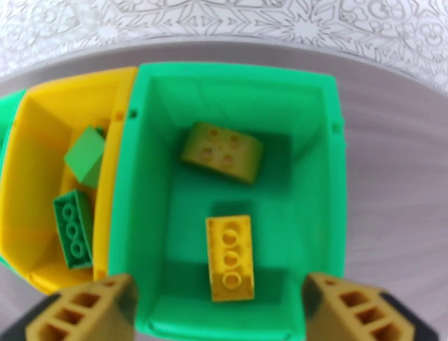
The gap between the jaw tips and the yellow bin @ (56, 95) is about 0.178 m.
